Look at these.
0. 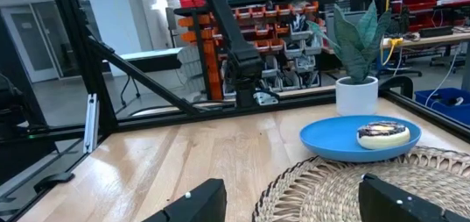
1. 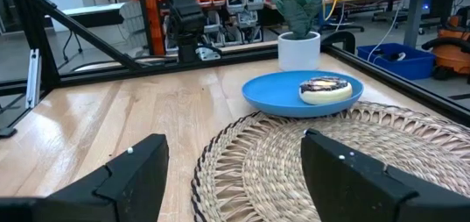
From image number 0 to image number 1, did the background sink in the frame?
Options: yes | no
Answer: no
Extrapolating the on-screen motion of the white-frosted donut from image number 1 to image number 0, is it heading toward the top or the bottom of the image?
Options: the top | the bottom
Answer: the bottom
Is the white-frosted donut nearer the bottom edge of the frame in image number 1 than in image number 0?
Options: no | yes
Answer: no
